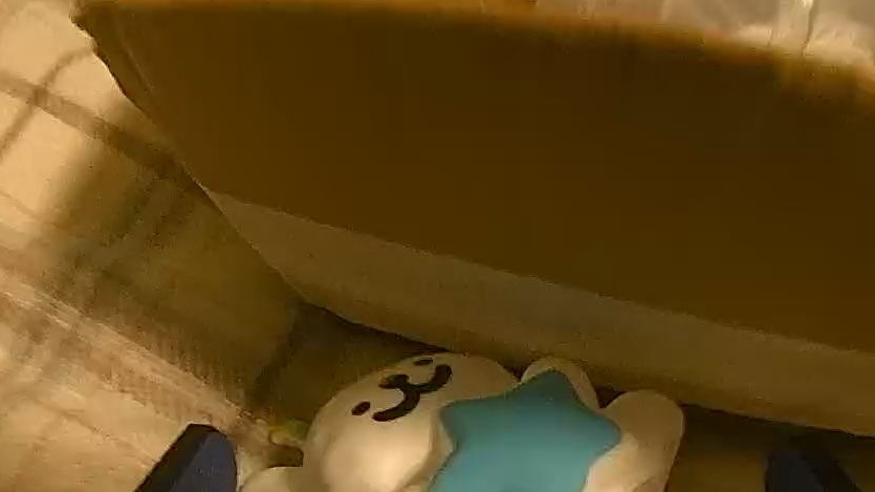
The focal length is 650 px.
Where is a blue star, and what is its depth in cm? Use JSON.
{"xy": [481, 489], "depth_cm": 8.4}
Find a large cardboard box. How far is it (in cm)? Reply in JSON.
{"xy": [610, 195], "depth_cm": 6.4}
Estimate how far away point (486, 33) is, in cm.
5.1
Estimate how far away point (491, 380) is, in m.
0.11
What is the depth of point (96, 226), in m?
0.13
